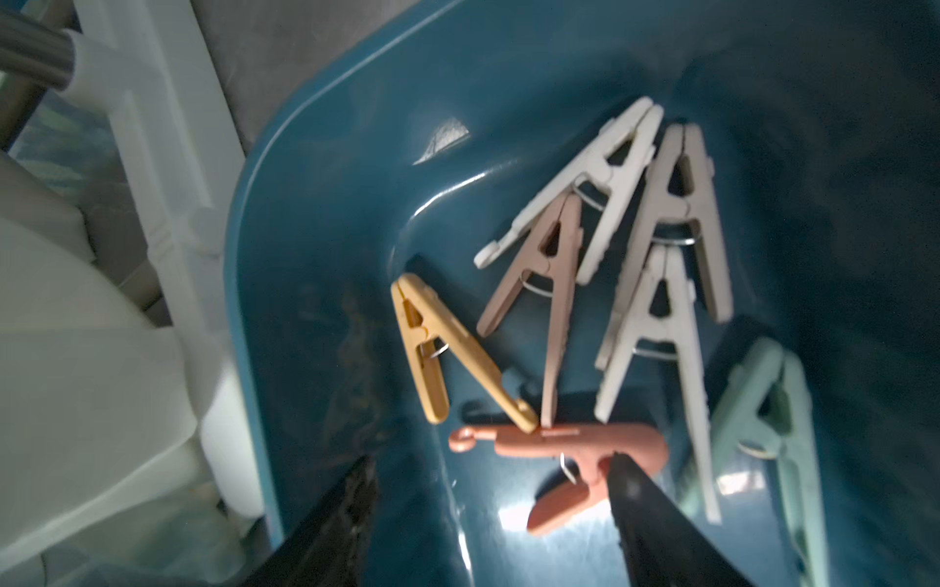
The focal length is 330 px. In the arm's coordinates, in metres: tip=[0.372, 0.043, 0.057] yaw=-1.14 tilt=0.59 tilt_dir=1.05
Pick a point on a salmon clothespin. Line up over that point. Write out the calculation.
Salmon clothespin: at (575, 448)
Spot straight below the gripper: (518, 428)
Error right in the image ≈ 0.020 m
Error up in the image ≈ -0.004 m
Image right, in the arm's axes = (cos(yaw), sin(yaw)) = (cos(-1.14), sin(-1.14)) = (0.418, -0.909)
Image up, in the arm's axes = (-sin(yaw), cos(yaw)) = (0.909, 0.418)
Move = error right × image right + error up × image up = 0.020 × (0.418, -0.909) + (-0.004) × (0.909, 0.418) = (0.005, -0.020) m
Target = tip + move = (0.372, 0.043) + (0.005, -0.020) = (0.377, 0.023) m
Length of the move = √(0.005² + (-0.020)²) = 0.021 m
Lined up before the move (within 0.02 m)? 0.021 ≥ 0.02, so no
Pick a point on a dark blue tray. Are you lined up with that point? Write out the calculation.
Dark blue tray: at (315, 214)
Spot straight below the gripper: (518, 428)
Error right in the image ≈ -0.064 m
Error up in the image ≈ 0.074 m
Image right, in the arm's axes = (cos(yaw), sin(yaw)) = (cos(-1.14), sin(-1.14)) = (0.418, -0.909)
Image up, in the arm's axes = (-sin(yaw), cos(yaw)) = (0.909, 0.418)
Move = error right × image right + error up × image up = -0.064 × (0.418, -0.909) + 0.074 × (0.909, 0.418) = (0.041, 0.089) m
Target = tip + move = (0.372, 0.043) + (0.041, 0.089) = (0.413, 0.132) m
Length of the move = √(0.041² + 0.089²) = 0.098 m
Lined up (within 0.02 m)? 0.098 ≥ 0.02, so no
